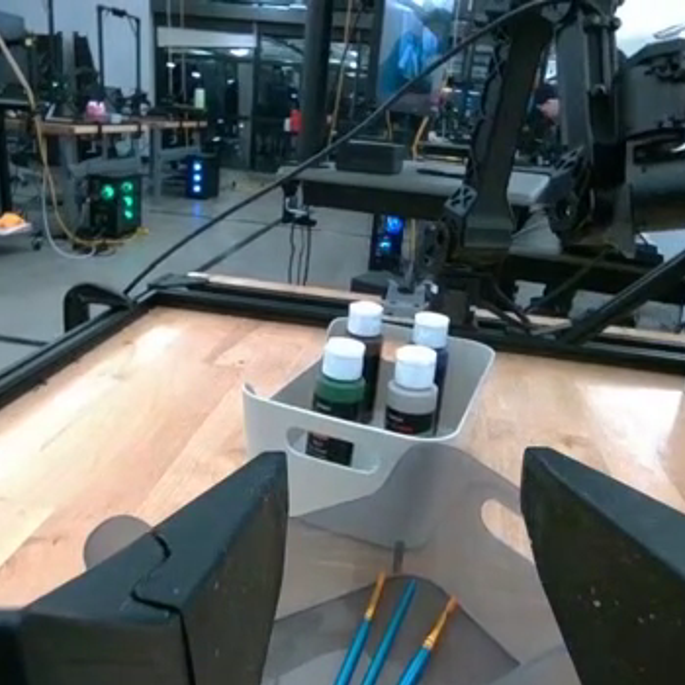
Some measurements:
jaw tips to the white bin at <376, 460> forward along the gripper's pointing direction (centimetres)	22.0
